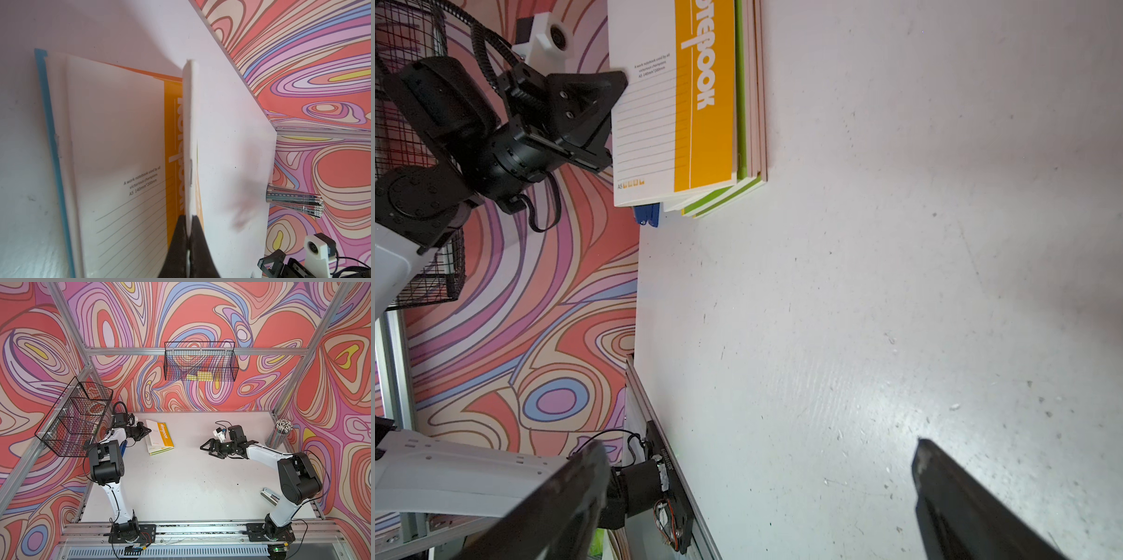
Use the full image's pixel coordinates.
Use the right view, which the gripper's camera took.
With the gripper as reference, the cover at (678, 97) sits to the left.
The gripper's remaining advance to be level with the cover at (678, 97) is 10.8 inches.
